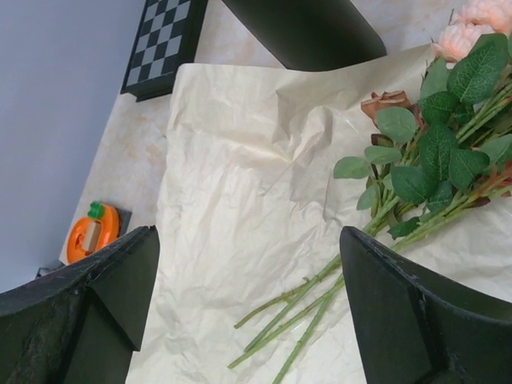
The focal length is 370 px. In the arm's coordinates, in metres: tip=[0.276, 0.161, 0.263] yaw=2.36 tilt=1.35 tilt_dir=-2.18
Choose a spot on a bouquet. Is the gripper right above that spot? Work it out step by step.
Bouquet: at (510, 80)
Going straight down, the gripper lands at: (418, 294)
Error right in the picture ≈ 0.112 m
Error up in the picture ≈ 0.151 m
Picture right, in the arm's axes = (cos(yaw), sin(yaw)) = (cos(2.36), sin(2.36)) = (-0.710, 0.704)
Picture up, in the arm's axes = (-sin(yaw), cos(yaw)) = (-0.704, -0.710)
Move = error right * picture right + error up * picture up = 0.112 * (-0.710, 0.704) + 0.151 * (-0.704, -0.710) = (-0.186, -0.028) m
Goal = tip + move = (0.276, 0.161) + (-0.186, -0.028) = (0.090, 0.133) m
Length of the move = sqrt((-0.186)^2 + (-0.028)^2) = 0.188 m
Lined up (within 0.02 m)? 0.188 >= 0.02, so no
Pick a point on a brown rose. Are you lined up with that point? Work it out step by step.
Brown rose: at (392, 98)
Going straight down, the gripper lands at: (418, 294)
Error right in the picture ≈ 0.018 m (as if seen from straight overhead; perspective puts the point's pixel left of the landing spot)
Error up in the picture ≈ 0.180 m
Picture right, in the arm's axes = (cos(yaw), sin(yaw)) = (cos(2.36), sin(2.36)) = (-0.710, 0.704)
Picture up, in the arm's axes = (-sin(yaw), cos(yaw)) = (-0.704, -0.710)
Move = error right * picture right + error up * picture up = 0.018 * (-0.710, 0.704) + 0.180 * (-0.704, -0.710) = (-0.139, -0.115) m
Goal = tip + move = (0.276, 0.161) + (-0.139, -0.115) = (0.137, 0.046) m
Length of the move = sqrt((-0.139)^2 + (-0.115)^2) = 0.180 m
Lined up (within 0.02 m)? 0.180 >= 0.02, so no
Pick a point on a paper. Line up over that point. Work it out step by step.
Paper: at (267, 124)
Going straight down, the gripper lands at: (418, 294)
Error right in the picture ≈ -0.120 m
Error up in the picture ≈ 0.196 m
Picture right, in the arm's axes = (cos(yaw), sin(yaw)) = (cos(2.36), sin(2.36)) = (-0.710, 0.704)
Picture up, in the arm's axes = (-sin(yaw), cos(yaw)) = (-0.704, -0.710)
Move = error right * picture right + error up * picture up = -0.120 * (-0.710, 0.704) + 0.196 * (-0.704, -0.710) = (-0.053, -0.224) m
Goal = tip + move = (0.276, 0.161) + (-0.053, -0.224) = (0.223, -0.063) m
Length of the move = sqrt((-0.053)^2 + (-0.224)^2) = 0.230 m
Lined up before the move (within 0.02 m)? 0.230 >= 0.02, so no
